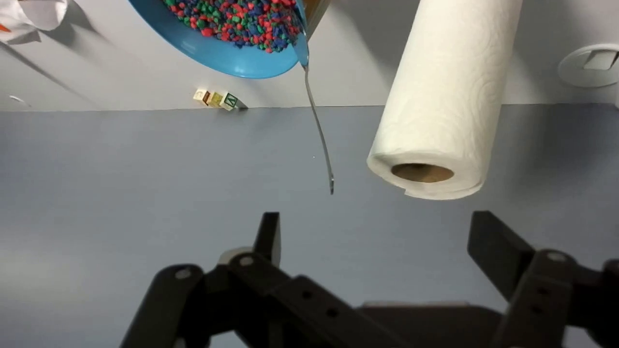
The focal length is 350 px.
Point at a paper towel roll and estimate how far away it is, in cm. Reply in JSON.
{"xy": [445, 97], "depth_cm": 25.9}
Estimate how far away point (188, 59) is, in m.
0.815
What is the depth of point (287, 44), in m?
0.351
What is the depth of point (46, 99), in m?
1.466
